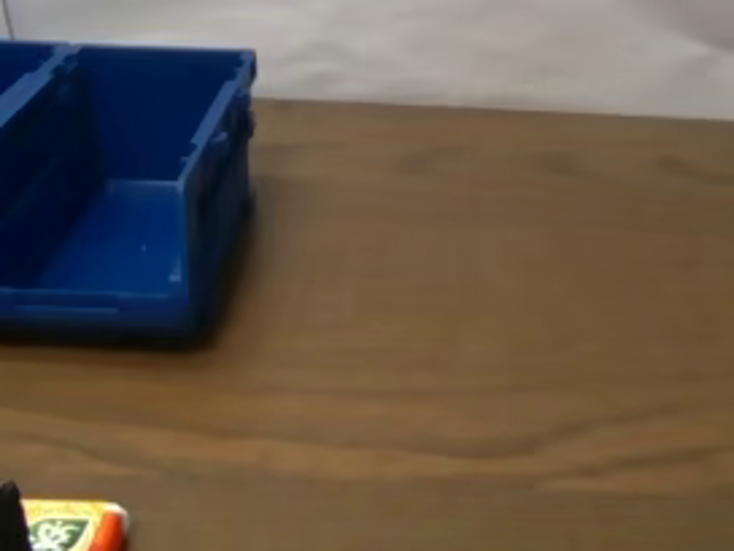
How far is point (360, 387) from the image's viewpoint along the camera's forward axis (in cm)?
36.9

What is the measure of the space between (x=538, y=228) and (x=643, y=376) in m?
0.125

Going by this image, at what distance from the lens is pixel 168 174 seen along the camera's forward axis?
50.0 centimetres

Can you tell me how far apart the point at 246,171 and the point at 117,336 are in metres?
0.113

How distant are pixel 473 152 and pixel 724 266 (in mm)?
173

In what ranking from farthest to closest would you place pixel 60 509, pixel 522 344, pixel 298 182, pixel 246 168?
pixel 298 182
pixel 246 168
pixel 522 344
pixel 60 509

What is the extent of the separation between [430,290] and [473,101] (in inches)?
8.10

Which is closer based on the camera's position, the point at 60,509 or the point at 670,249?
the point at 60,509

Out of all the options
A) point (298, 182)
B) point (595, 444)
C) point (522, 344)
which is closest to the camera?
point (595, 444)

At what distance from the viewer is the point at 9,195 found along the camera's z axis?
400 millimetres

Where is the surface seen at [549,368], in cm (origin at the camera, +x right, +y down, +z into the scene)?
(7.9, 4.0, 37.8)

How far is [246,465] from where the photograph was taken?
1.093ft

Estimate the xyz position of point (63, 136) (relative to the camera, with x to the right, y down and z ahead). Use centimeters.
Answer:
(-14.9, -6.9, 44.7)

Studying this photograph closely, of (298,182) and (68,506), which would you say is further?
(298,182)

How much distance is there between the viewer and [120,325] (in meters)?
0.369

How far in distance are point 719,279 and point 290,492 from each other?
24.4 centimetres

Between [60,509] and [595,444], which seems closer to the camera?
[60,509]

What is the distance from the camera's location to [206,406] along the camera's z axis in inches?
14.20

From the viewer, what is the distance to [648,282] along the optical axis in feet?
1.413

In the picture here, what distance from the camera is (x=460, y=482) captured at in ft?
1.067

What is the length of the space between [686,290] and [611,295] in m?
0.040

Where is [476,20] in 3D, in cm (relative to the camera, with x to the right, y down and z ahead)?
(7.0, -16.3, 55.3)

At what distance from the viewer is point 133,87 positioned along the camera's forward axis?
1.551 feet
